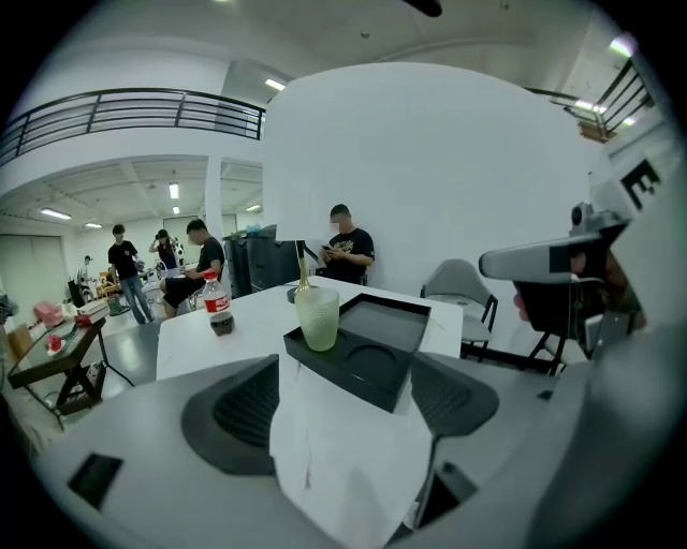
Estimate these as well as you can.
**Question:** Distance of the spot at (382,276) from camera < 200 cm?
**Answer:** yes

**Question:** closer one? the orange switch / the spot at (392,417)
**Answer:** I'd need a view that shows the orange switch, and this one doesn't.

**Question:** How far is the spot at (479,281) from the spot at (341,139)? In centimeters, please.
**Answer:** 186.5 cm

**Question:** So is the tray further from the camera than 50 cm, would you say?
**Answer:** no

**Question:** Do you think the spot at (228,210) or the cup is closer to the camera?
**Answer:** the cup

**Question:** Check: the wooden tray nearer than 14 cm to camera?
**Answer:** I'd need a view that shows the wooden tray, and this one doesn't.

